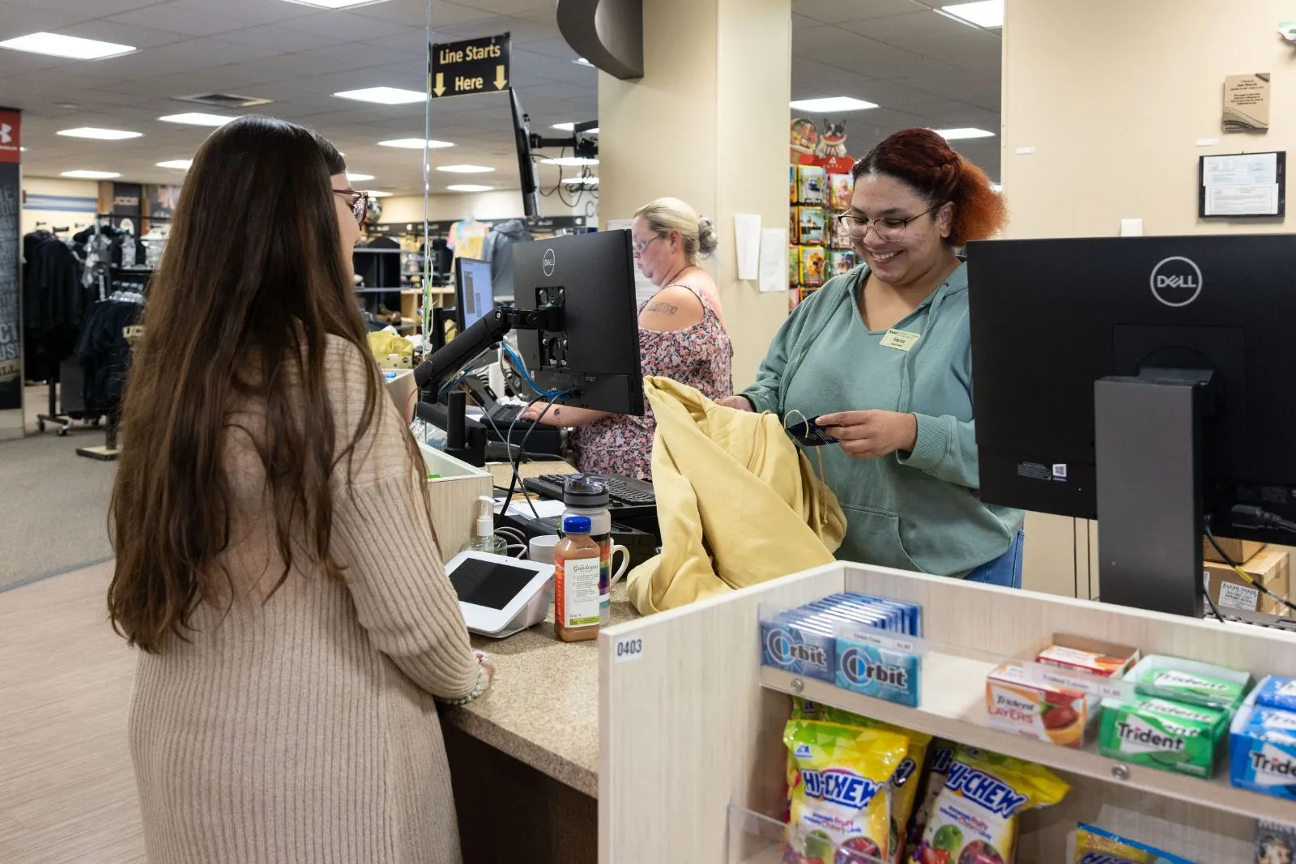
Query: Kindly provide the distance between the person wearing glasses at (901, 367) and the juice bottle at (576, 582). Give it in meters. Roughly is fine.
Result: 0.69 m.
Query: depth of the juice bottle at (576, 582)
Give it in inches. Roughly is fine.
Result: 99 in.
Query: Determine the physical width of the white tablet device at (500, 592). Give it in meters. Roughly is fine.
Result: 0.16 m.
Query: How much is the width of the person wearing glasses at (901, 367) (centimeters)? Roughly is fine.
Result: 43 cm.
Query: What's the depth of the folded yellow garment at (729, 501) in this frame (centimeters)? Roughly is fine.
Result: 252 cm.
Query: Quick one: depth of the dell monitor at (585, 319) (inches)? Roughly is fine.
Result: 121 in.
